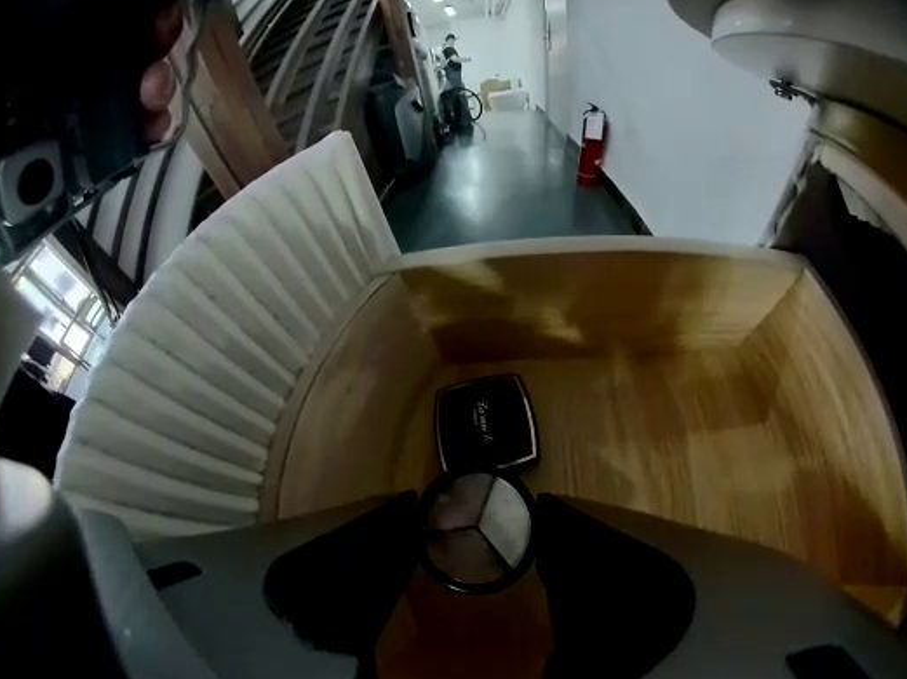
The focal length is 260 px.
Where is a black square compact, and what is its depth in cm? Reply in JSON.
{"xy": [486, 423], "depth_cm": 17.2}
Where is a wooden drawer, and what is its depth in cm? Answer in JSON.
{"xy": [620, 312], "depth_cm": 15.3}
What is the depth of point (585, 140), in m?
1.134
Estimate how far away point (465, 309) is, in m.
0.156
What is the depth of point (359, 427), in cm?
13.5
